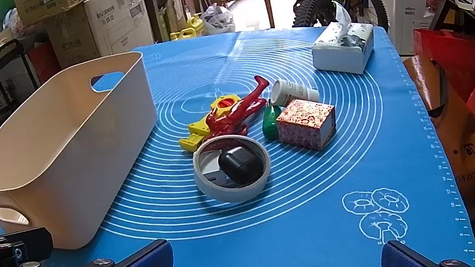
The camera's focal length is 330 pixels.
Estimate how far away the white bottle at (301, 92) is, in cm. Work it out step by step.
True size: about 6.8 cm
Endpoints: (270, 92), (318, 92)
Size in pixels = 318 - 270 = 48 px
Distance from the camera = focal length * true size / size in pixels = 330 * 6.8 / 48 = 46.8 cm
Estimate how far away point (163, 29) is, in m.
1.435
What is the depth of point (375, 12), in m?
1.449
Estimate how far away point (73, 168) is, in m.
0.281
